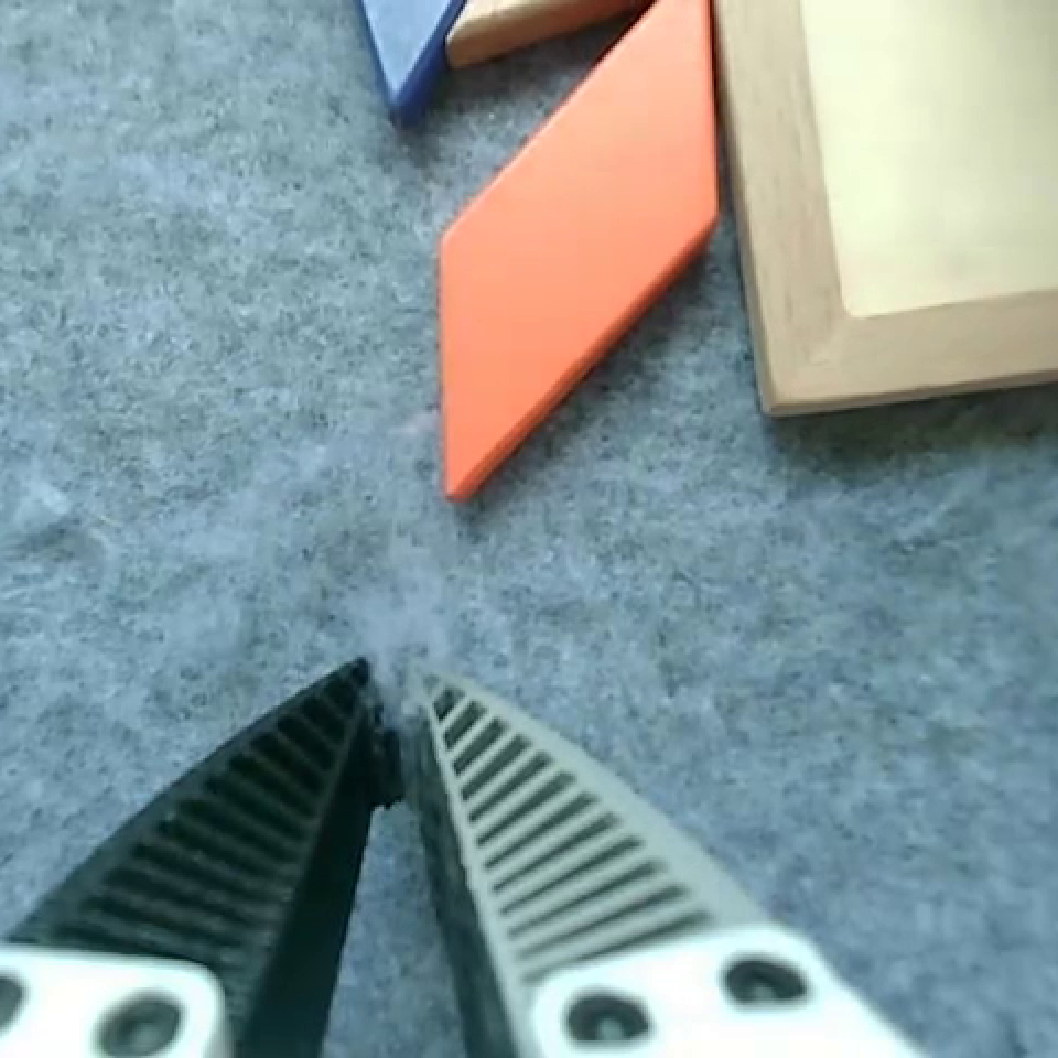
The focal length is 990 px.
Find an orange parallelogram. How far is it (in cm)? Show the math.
Location: (580, 245)
Opposite edges: (498, 175), (643, 307)
Size in the image = √((643 - 498)² + (307 - 175)²) = 196 px
Actual size ≈ 2.5 cm
Depth = focal length × actual size / size in the image = 990 × 2.5 / 196 = 12.6 cm
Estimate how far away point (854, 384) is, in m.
0.122
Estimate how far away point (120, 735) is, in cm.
14.0
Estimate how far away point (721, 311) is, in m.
0.133
